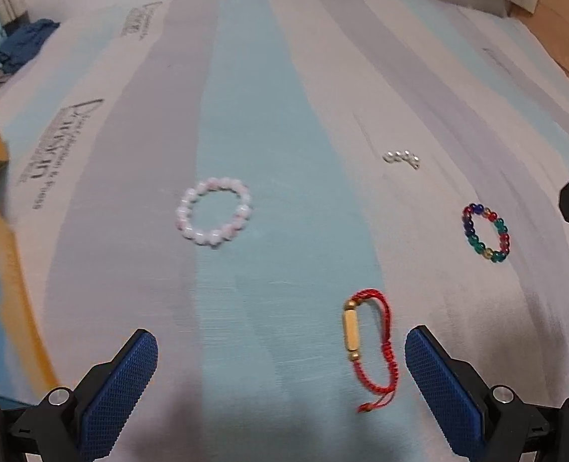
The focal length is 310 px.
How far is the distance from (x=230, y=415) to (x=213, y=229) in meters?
0.15

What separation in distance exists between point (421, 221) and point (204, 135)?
0.841 feet

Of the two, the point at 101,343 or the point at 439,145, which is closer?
the point at 101,343

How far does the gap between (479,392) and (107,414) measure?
0.10 metres

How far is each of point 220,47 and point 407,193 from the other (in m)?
0.47

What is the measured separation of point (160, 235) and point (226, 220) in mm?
60

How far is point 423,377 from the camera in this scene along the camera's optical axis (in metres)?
0.09

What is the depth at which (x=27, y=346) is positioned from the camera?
6.38 inches

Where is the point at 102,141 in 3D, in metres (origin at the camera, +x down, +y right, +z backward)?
(-0.123, -0.240, -0.347)

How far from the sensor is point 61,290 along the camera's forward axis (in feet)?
0.71

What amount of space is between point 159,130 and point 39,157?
0.20m

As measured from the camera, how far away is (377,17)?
682 mm

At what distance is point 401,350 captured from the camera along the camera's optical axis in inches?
7.98

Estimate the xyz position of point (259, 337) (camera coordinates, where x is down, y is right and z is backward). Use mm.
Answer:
(75, -17, -209)

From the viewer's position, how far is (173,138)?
0.34 m

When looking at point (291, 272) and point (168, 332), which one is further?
point (291, 272)

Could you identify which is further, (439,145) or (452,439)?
(439,145)

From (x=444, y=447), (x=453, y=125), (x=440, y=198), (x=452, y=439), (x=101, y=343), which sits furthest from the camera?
(x=453, y=125)

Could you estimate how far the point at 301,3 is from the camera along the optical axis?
70.5 centimetres

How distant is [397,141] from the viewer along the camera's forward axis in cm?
34.7

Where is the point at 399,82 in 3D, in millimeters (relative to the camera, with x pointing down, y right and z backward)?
(-254, 193, -456)

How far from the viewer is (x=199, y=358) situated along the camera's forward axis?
198mm

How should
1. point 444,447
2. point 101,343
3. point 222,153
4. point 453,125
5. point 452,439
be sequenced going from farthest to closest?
point 453,125, point 222,153, point 101,343, point 444,447, point 452,439
